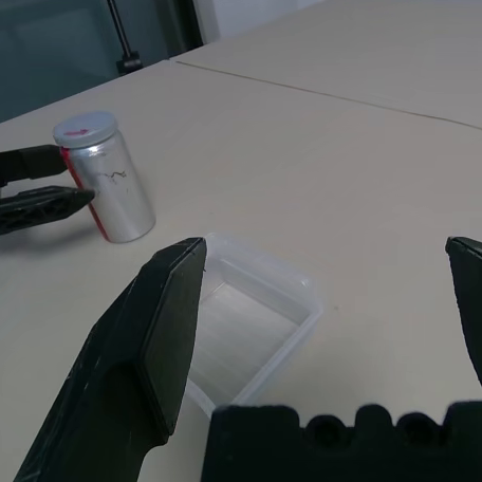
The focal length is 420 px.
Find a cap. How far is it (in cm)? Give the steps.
Position in the image: (90, 128)
Opposite edges: (54, 138), (115, 121)
Span in the image = sqrt((115 - 54)^2 + (138 - 121)^2) = 63 px
Physical span ≈ 5.0 cm
Distance = focal length * physical span / span in the image = 420 * 5.0 / 63 = 33.3 cm
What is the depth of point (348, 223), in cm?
38.5
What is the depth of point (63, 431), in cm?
6.4
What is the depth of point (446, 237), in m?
0.355
